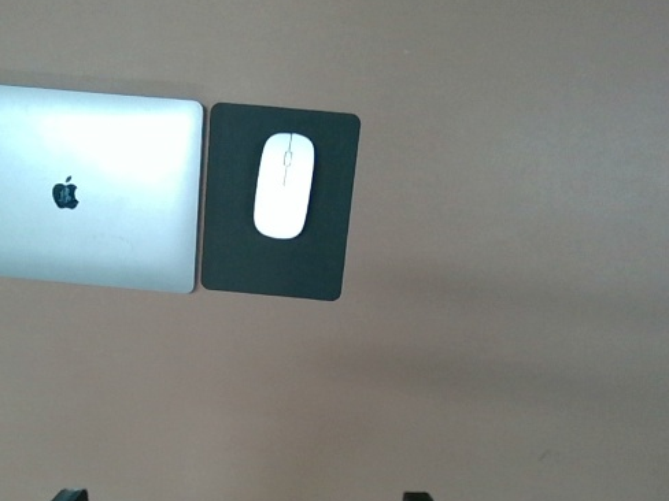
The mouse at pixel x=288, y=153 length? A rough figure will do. 12 centimeters.
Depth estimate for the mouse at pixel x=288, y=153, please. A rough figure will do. 58 centimeters.
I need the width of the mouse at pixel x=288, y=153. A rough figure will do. 6 centimeters.
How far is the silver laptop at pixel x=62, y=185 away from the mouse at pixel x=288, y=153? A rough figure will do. 26 centimeters.
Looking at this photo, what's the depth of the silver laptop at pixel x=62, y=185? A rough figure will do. 60 centimeters.
